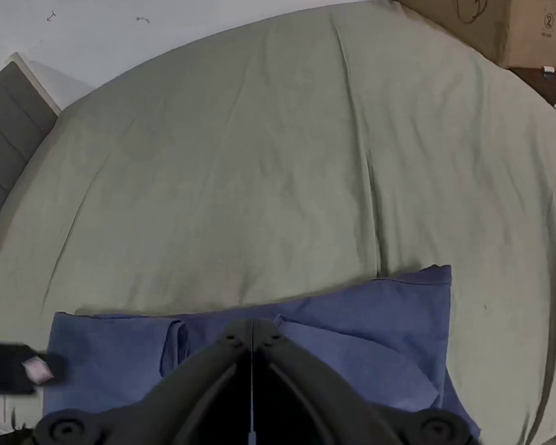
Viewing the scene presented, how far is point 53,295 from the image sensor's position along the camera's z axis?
1.032 ft

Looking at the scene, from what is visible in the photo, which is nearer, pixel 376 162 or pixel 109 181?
pixel 376 162

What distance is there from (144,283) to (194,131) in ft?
0.919

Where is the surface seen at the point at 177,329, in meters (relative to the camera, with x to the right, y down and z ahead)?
(-0.096, 0.106, 0.236)

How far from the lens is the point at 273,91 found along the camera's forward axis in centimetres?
45.9

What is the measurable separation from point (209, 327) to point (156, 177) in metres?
0.269

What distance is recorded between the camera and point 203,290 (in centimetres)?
27.7

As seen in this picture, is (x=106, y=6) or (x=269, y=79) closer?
(x=269, y=79)

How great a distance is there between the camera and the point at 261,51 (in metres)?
0.581

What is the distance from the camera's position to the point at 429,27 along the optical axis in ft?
1.729

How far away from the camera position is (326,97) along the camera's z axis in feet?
1.355

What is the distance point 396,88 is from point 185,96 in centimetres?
43.9

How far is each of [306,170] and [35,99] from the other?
1219 mm

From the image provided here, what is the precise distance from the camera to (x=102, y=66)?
800 mm

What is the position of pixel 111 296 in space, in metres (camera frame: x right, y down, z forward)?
(-0.215, 0.099, 0.295)

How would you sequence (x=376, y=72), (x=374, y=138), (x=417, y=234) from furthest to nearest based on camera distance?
(x=376, y=72), (x=374, y=138), (x=417, y=234)

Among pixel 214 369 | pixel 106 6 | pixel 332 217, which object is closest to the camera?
pixel 214 369

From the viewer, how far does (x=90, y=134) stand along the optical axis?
22.85 inches

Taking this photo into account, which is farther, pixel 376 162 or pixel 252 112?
pixel 252 112

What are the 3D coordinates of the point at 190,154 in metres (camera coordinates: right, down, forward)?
(-0.142, -0.112, 0.409)

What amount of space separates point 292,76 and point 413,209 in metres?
0.358

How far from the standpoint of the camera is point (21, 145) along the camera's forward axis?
65.9 cm

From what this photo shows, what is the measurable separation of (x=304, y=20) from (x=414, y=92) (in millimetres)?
518
